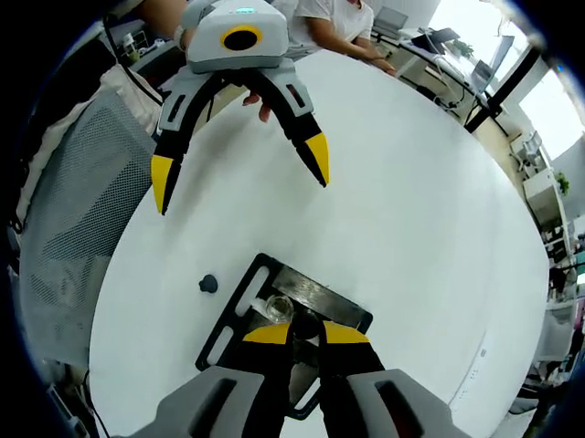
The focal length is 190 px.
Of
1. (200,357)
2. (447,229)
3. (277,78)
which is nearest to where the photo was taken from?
(277,78)

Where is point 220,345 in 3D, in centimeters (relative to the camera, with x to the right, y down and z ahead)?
(-8.4, 12.0, 16.5)

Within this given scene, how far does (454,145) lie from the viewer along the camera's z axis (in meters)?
0.281

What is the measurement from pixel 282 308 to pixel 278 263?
59 mm

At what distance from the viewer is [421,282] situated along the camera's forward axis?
0.200 metres

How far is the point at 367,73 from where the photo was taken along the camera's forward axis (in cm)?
31.9

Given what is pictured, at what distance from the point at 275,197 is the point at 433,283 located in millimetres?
226

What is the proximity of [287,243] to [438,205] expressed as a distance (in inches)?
8.86

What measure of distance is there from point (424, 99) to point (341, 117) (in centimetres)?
29.6

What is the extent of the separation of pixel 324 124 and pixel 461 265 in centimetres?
29.2

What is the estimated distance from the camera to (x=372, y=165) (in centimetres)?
23.7

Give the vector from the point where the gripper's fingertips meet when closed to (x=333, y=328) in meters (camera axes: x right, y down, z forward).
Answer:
(0.014, -0.007, -0.028)

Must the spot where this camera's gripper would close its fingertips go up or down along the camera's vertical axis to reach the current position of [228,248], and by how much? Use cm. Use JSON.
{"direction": "up", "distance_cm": 4.3}

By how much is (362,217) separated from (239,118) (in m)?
0.224

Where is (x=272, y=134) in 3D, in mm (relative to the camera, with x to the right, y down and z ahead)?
(-37, -131, 237)

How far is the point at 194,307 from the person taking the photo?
0.174 m

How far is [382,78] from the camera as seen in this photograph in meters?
0.321

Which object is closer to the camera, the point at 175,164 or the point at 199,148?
the point at 175,164

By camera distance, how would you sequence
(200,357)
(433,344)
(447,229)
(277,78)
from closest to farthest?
(277,78), (200,357), (433,344), (447,229)

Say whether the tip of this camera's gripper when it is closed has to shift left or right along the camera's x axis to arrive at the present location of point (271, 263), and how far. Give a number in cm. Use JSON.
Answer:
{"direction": "left", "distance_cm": 3.2}

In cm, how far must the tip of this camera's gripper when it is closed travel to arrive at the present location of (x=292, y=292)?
2.7

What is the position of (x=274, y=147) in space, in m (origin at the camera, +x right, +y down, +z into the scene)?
(-0.033, -0.108, 0.231)

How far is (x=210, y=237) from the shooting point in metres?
0.195

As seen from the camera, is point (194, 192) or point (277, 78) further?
point (194, 192)

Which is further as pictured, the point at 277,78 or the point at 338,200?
the point at 338,200

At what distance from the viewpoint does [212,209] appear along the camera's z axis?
7.99 inches

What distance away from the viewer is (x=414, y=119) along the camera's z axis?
283mm
